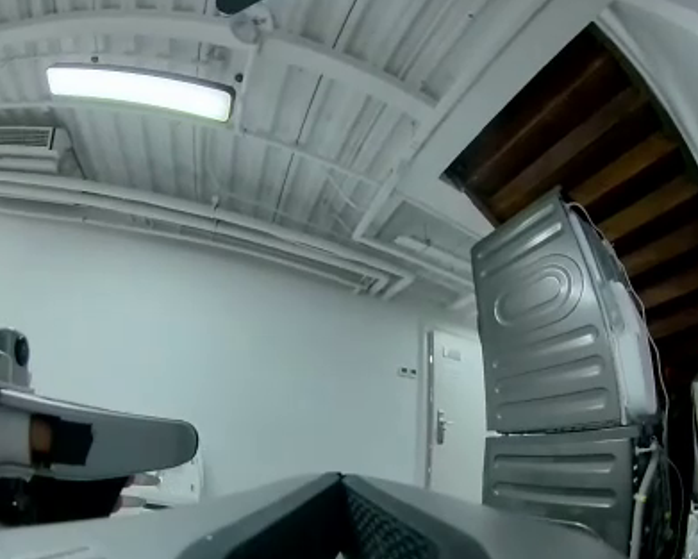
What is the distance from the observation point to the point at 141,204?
1.800 metres

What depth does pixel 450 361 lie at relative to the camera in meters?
2.676

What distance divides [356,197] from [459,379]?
81.99 inches

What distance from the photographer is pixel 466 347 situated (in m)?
2.879

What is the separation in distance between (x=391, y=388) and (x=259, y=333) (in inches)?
50.03

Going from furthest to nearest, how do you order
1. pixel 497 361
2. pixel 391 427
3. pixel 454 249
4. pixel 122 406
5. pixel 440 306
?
pixel 440 306 → pixel 454 249 → pixel 391 427 → pixel 122 406 → pixel 497 361

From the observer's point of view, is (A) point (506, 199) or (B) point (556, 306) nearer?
(B) point (556, 306)

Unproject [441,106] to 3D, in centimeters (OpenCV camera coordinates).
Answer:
(46.7, -90.7, 129.6)

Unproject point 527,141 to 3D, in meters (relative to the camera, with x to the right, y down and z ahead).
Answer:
(0.999, -0.828, 1.363)

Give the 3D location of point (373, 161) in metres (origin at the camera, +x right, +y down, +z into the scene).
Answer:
(0.172, -0.825, 1.873)

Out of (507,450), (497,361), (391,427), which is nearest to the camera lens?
(507,450)

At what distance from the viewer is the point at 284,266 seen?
7.977 feet

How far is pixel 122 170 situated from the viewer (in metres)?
1.861

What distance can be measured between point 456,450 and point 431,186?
2371 mm

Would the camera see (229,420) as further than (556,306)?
Yes

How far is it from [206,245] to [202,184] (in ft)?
1.669

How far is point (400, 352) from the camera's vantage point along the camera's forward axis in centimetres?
250.5

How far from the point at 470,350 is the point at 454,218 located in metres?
1.702

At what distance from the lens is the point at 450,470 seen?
2070 mm

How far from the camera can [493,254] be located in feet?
3.497

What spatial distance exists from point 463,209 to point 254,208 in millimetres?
1660

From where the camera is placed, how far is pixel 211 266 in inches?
84.50
